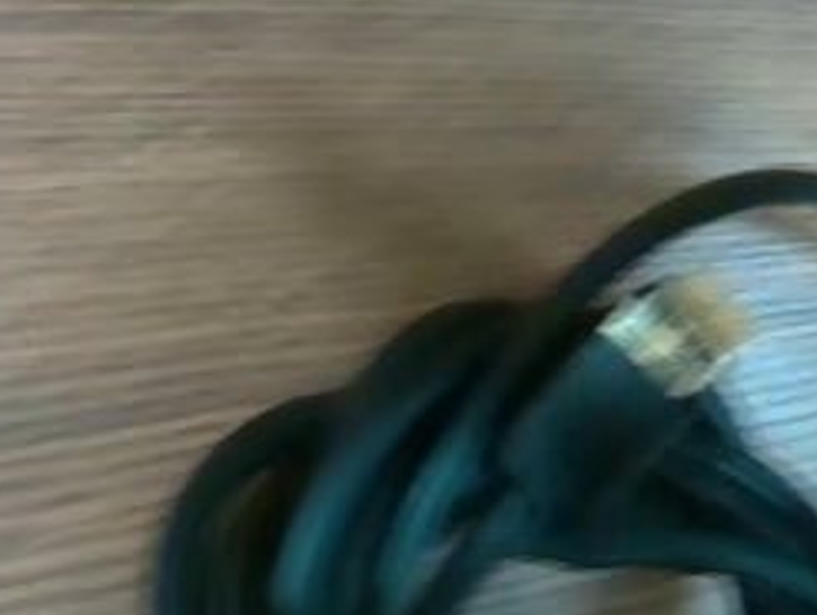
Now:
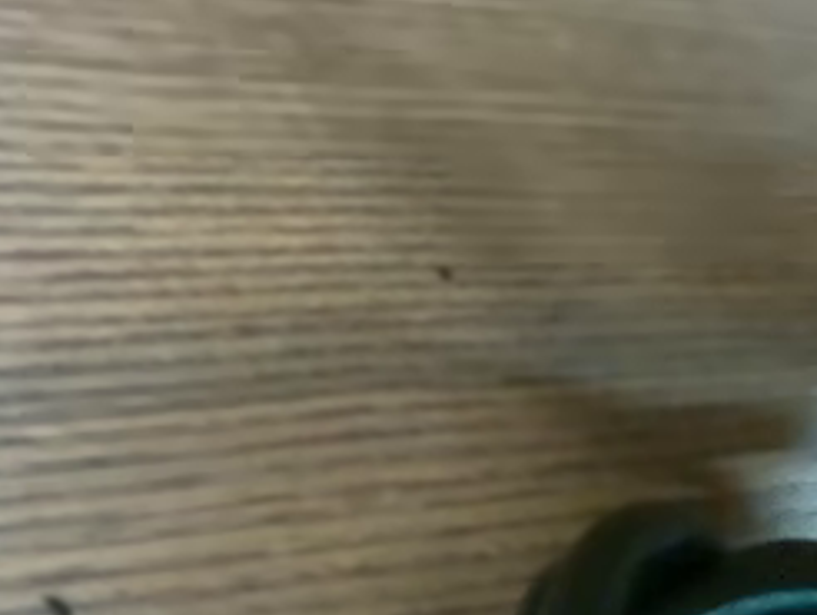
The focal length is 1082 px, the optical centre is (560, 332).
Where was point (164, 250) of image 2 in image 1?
[39, 301]
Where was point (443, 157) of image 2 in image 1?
[279, 202]
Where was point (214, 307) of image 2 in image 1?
[87, 346]
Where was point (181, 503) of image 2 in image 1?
[71, 516]
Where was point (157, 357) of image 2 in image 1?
[40, 393]
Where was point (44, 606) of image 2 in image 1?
out of view
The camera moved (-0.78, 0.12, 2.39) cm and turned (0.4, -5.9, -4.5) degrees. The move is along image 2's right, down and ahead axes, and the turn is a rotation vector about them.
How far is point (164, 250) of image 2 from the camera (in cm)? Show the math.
Match in image 1: (39, 301)
Lens distortion: small
Without the rotation = (39, 301) rotated by (-0.4, 5.9, 4.5) degrees = (174, 275)
Disparity in y = 275 − 250 = 25 px
Pixels from centre = 275 − 332 = -57 px
Depth = (focal length × move down − pixels from centre × move ahead) / disparity = (1082 × 0.12 − (-57) × 2.39) / 25 = (129.84 − (-136.23)) / 25 = 266.07 / 25 = 10.6 cm
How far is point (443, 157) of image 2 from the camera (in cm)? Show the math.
Match in image 1: (279, 202)
Lens distortion: small
Without the rotation = (279, 202) rotated by (-0.4, 5.9, 4.5) degrees = (406, 195)
Disparity in y = 195 − 157 = 38 px
Pixels from centre = 195 − 332 = -137 px
Depth = (focal length × move down − pixels from centre × move ahead) / disparity = (1082 × 0.12 − (-137) × 2.39) / 38 = (129.84 − (-327.43)) / 38 = 457.27 / 38 = 12.0 cm
